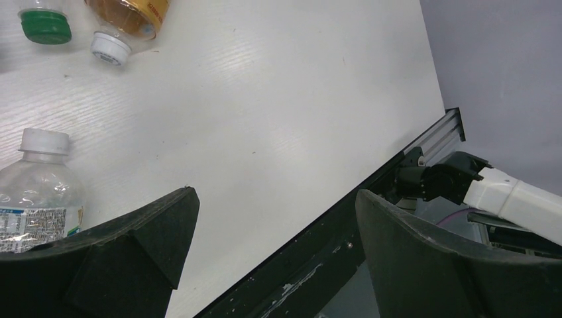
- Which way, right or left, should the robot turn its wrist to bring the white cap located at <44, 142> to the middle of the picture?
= left
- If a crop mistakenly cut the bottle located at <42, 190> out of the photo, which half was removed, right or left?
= left
